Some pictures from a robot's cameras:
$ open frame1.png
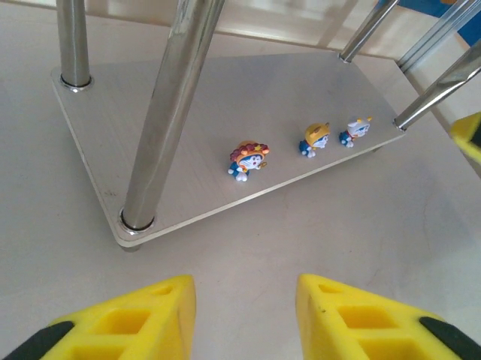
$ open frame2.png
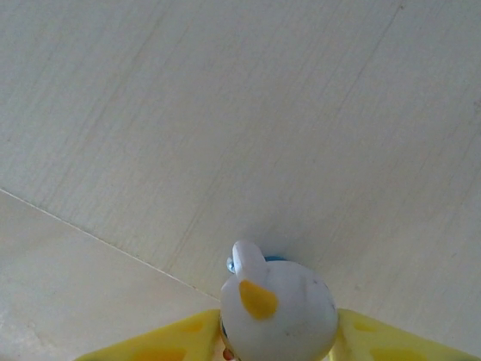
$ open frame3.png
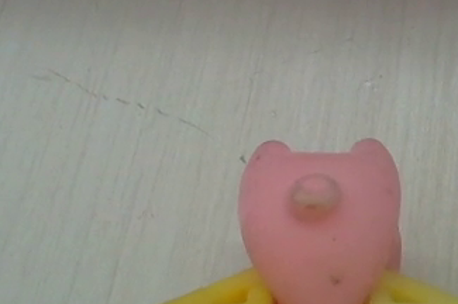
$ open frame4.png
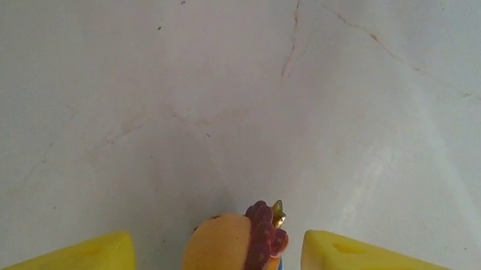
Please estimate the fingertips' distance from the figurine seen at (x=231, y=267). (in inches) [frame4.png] about 0.3 inches
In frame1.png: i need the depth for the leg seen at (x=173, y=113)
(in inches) about 5.4 inches
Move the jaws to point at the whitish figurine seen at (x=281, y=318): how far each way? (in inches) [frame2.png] right 0.0 inches / up 0.6 inches
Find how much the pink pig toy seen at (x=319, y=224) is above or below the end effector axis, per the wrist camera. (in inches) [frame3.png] up 0.9 inches
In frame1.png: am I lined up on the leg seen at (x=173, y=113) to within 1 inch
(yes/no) no
